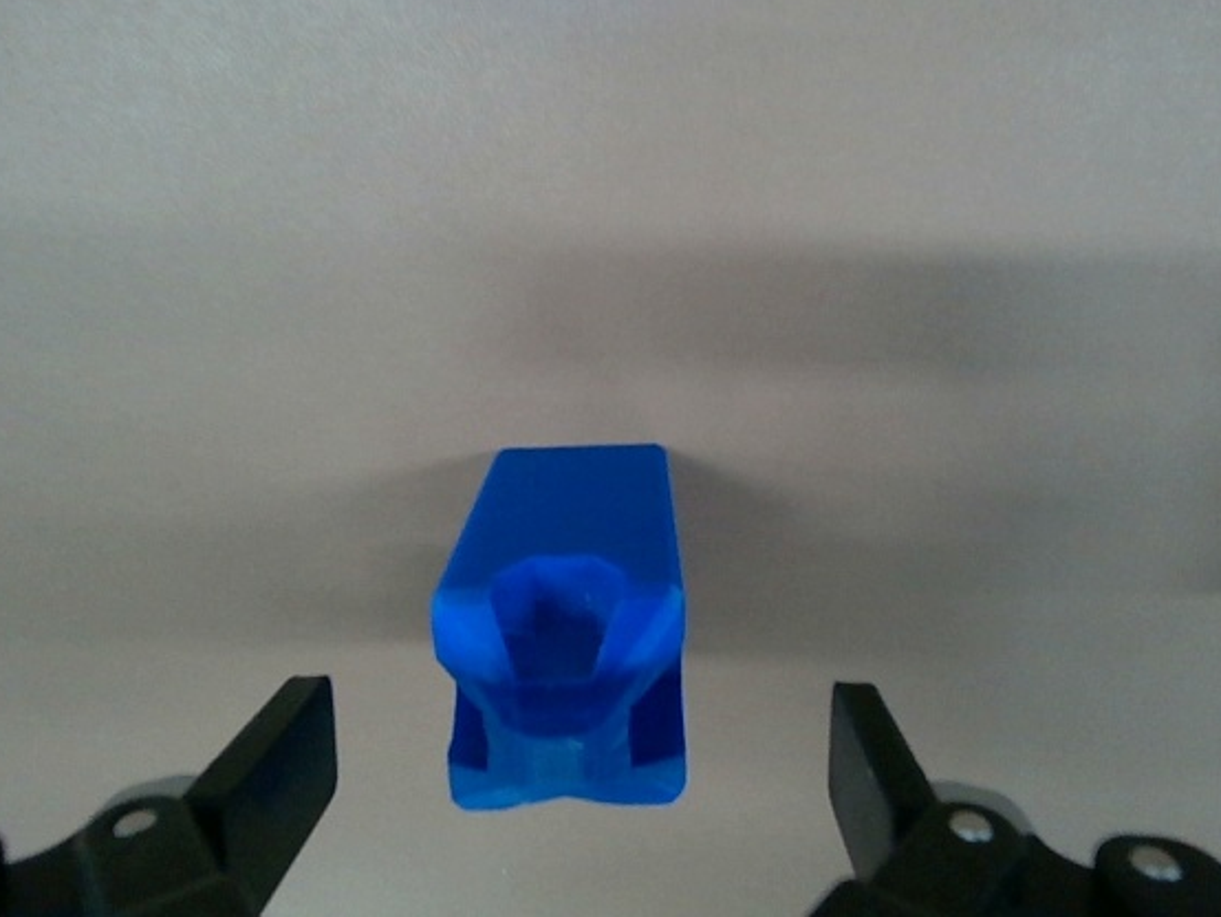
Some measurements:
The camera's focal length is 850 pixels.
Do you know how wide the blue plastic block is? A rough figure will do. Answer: About 45 millimeters
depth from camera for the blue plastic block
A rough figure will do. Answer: About 156 millimeters
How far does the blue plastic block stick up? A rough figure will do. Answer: About 95 millimeters
